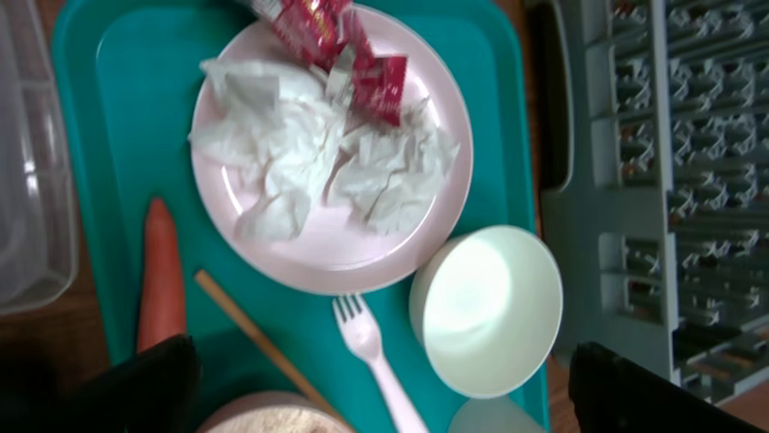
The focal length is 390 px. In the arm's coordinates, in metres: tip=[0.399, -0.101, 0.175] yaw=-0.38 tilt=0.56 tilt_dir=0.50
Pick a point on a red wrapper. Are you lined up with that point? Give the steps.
Red wrapper: at (316, 24)
Going straight down, the gripper lands at: (285, 259)
Error right in the image: about 0.010 m
Error up in the image: about 0.136 m
Image right, in the arm's axes = (cos(yaw), sin(yaw)) = (cos(-0.38), sin(-0.38)) = (0.929, -0.371)
Image up, in the arm's axes = (-sin(yaw), cos(yaw)) = (0.371, 0.929)
Move = error right * image right + error up * image up = 0.010 * (0.929, -0.371) + 0.136 * (0.371, 0.929) = (0.060, 0.123) m
Goal = tip + move = (0.399, -0.101) + (0.060, 0.123) = (0.459, 0.022) m
Length of the move = sqrt(0.060^2 + 0.123^2) = 0.137 m
Lined up (within 0.02 m)? 0.137 >= 0.02, so no
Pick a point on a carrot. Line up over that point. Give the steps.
Carrot: at (161, 313)
Going straight down, the gripper lands at: (285, 259)
Error right in the image: about -0.071 m
Error up in the image: about -0.026 m
Image right, in the arm's axes = (cos(yaw), sin(yaw)) = (cos(-0.38), sin(-0.38)) = (0.929, -0.371)
Image up, in the arm's axes = (-sin(yaw), cos(yaw)) = (0.371, 0.929)
Move = error right * image right + error up * image up = -0.071 * (0.929, -0.371) + (-0.026) * (0.371, 0.929) = (-0.076, 0.002) m
Goal = tip + move = (0.399, -0.101) + (-0.076, 0.002) = (0.323, -0.099) m
Length of the move = sqrt((-0.076)^2 + 0.002^2) = 0.076 m
Lined up already (within 0.02 m)? 0.076 >= 0.02, so no
